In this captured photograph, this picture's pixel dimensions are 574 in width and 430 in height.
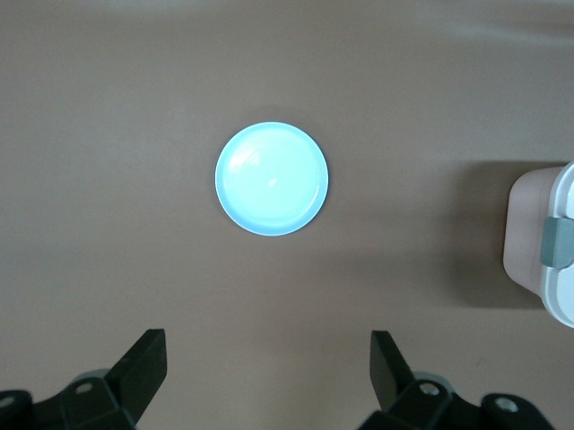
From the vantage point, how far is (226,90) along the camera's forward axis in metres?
0.570

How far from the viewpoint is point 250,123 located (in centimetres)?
57.7

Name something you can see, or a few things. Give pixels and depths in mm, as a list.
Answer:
- blue plate [272, 179]: 583 mm
- white lidded box [547, 242]: 450 mm

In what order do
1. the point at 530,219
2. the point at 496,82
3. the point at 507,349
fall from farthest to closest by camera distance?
the point at 507,349
the point at 496,82
the point at 530,219

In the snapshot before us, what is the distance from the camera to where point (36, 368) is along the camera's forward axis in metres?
0.630

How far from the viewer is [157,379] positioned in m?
0.141

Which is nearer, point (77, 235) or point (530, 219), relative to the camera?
point (530, 219)

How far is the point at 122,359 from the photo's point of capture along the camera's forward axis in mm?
122

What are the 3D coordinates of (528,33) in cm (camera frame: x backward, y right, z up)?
(-55.8, 38.6, 30.0)

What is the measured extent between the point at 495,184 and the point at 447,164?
3.52 inches

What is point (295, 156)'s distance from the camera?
0.578 m

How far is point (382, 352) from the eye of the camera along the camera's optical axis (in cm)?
13.1

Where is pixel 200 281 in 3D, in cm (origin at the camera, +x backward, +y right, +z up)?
(-60.9, -15.7, -11.0)

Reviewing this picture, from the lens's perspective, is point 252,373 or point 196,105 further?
point 252,373

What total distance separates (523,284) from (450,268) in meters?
0.109

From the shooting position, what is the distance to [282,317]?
616 mm

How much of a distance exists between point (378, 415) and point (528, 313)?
2.209ft

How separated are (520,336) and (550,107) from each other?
0.398m
